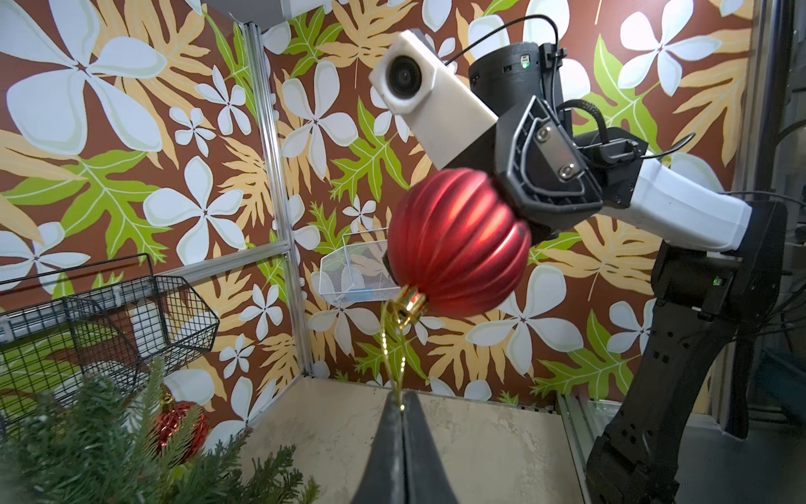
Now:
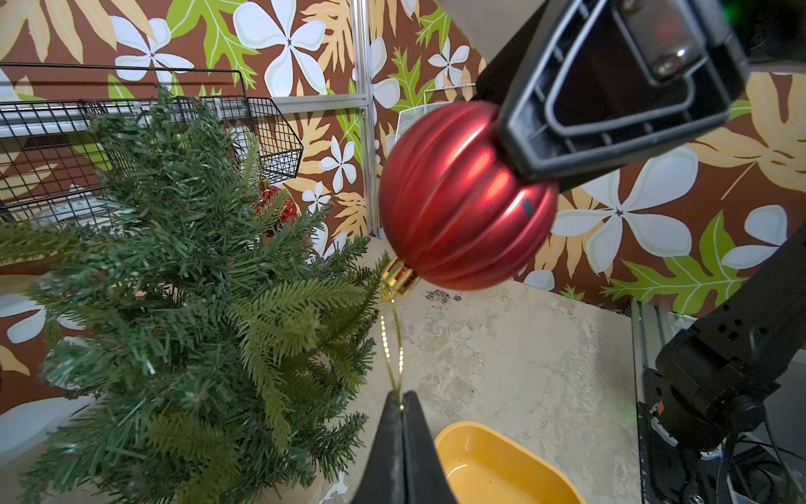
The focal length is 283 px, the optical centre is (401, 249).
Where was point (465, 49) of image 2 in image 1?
[372, 203]
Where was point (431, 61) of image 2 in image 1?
[345, 211]
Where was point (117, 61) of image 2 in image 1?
out of view
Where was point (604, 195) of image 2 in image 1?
[508, 307]
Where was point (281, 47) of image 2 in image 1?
[196, 218]
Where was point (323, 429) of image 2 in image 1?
out of view
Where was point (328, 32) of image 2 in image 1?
[246, 196]
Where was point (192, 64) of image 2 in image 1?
[88, 257]
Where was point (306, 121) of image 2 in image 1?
[224, 278]
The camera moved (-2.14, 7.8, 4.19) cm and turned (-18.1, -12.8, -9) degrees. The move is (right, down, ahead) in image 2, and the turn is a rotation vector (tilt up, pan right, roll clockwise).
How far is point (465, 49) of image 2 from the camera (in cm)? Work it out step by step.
Same point in image 1: (372, 203)
Lens distortion: small, but non-square pixels can throw off triangulation
Depth: about 62.6 cm
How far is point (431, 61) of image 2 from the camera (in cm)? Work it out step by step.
Same point in image 1: (345, 211)
Lens distortion: small, but non-square pixels can throw off triangulation
Depth: about 68.0 cm
